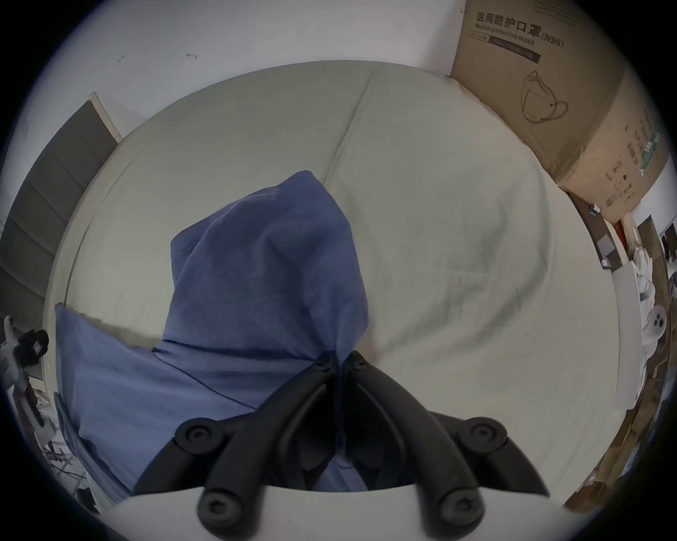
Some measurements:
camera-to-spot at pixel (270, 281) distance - 13 cm
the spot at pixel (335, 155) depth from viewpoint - 17 cm
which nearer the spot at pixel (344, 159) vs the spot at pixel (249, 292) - the spot at pixel (249, 292)
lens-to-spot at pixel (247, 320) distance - 12 cm
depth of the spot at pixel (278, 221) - 14 cm
